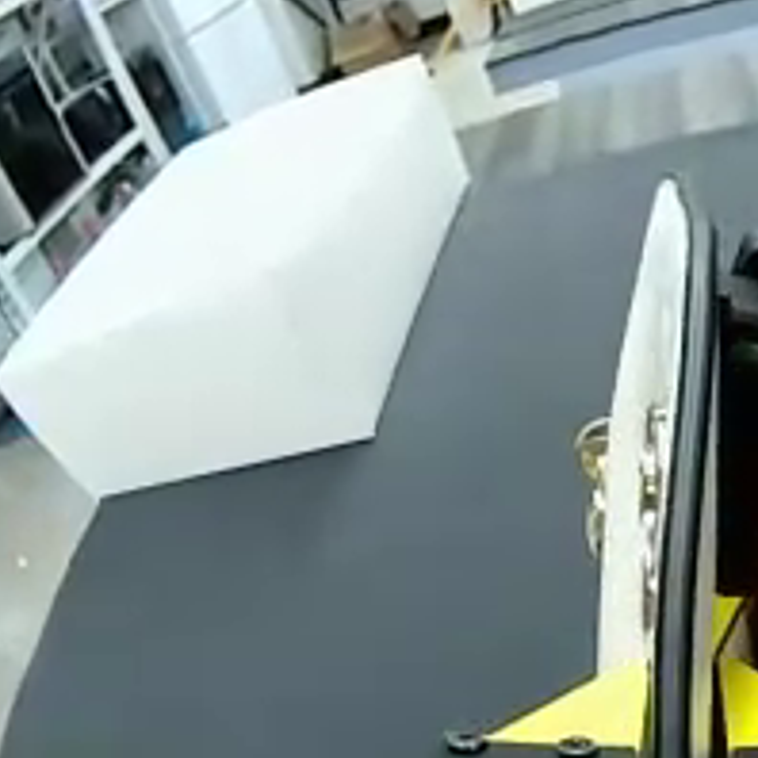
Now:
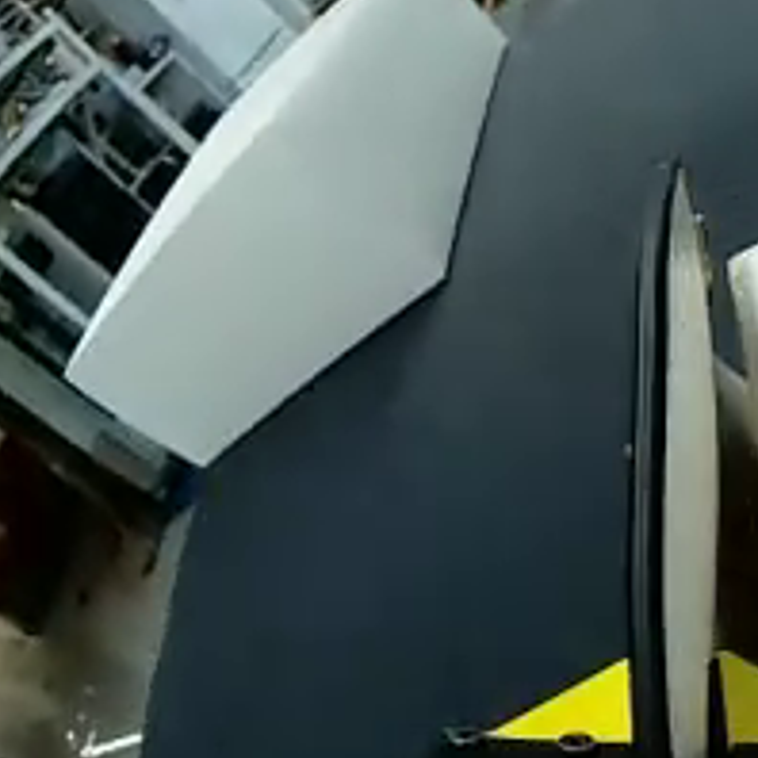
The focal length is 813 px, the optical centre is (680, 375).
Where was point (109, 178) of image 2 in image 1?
[41, 88]
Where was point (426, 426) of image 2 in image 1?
[339, 573]
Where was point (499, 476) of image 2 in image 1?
[403, 650]
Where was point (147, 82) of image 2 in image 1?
[107, 6]
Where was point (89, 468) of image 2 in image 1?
out of view
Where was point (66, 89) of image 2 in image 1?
out of view
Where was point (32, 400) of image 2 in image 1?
out of view
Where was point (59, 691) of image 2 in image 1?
out of view
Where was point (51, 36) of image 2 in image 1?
out of view
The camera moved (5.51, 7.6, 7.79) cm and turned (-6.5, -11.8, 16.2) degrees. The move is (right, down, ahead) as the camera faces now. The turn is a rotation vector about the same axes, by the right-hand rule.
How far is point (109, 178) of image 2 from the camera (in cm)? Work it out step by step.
In image 1: (41, 88)
Lens distortion: too large to triangulate
Depth ≈ 300.1 cm
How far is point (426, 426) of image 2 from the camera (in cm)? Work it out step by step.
In image 1: (339, 573)
Lens distortion: too large to triangulate
Depth ≈ 39.7 cm
